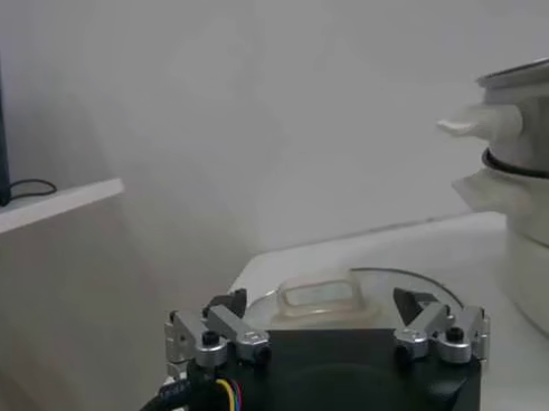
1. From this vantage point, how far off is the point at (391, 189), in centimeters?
approx. 62.2 centimeters
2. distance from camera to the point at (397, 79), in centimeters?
approx. 57.1 centimeters
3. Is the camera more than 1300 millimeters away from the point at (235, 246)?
no
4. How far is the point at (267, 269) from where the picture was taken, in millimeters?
approx. 612 millimeters
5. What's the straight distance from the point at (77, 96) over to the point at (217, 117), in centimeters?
approx. 28.4 centimeters
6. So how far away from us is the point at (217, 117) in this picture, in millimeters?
approx. 664 millimeters
